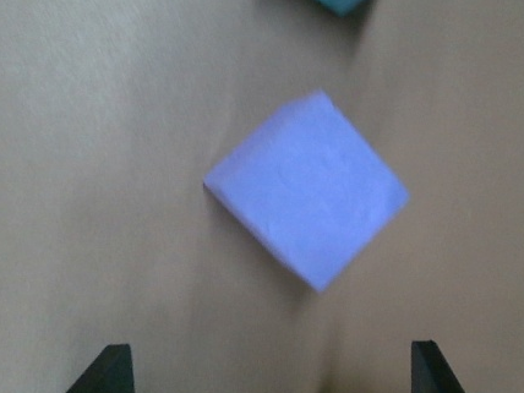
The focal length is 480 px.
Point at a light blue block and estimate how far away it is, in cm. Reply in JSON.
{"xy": [303, 183], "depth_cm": 19.6}
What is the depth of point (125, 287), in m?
0.23
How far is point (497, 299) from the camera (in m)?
0.29
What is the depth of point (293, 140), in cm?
19.3
